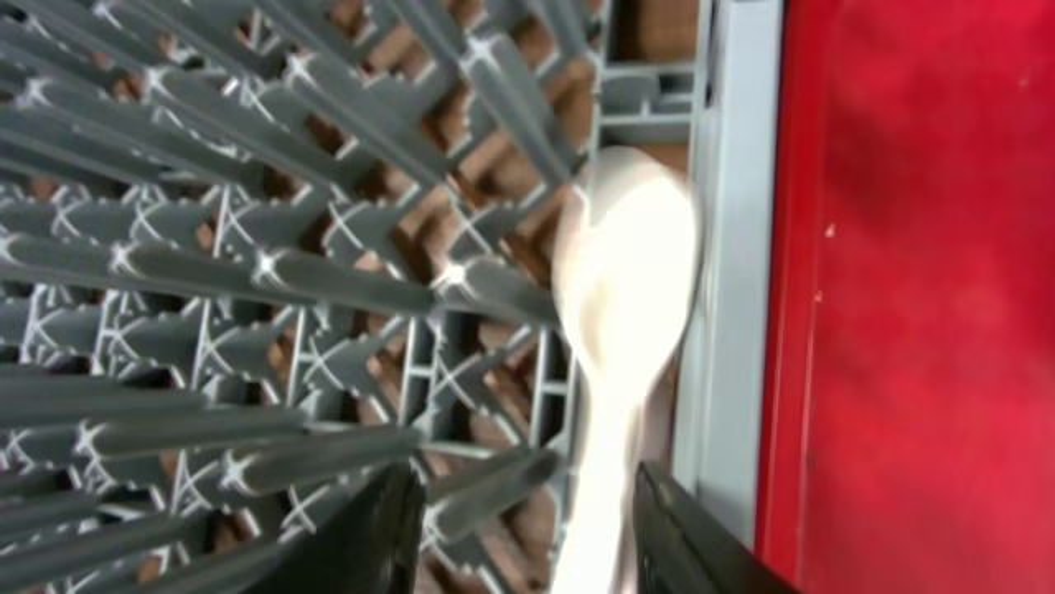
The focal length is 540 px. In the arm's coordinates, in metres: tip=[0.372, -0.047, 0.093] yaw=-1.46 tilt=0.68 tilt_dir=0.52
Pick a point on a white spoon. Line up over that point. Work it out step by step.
White spoon: pixel (628, 233)
Where the gripper would land: (608, 440)
Offset right in the picture ≈ 0.016 m
Offset up in the picture ≈ 0.055 m
Picture right, in the arm's axes = (cos(yaw), sin(yaw)) = (cos(-1.46), sin(-1.46)) = (0.111, -0.994)
Picture up, in the arm's axes = (-sin(yaw), cos(yaw)) = (0.994, 0.111)
Move = offset right × picture right + offset up × picture up = 0.016 × (0.111, -0.994) + 0.055 × (0.994, 0.111) = (0.056, -0.010) m
New position = tip + move = (0.372, -0.047) + (0.056, -0.010) = (0.428, -0.057) m
Length of the move = √(0.056² + (-0.010)²) = 0.057 m
Lined up already (within 0.02 m)? 0.057 ≥ 0.02, so no
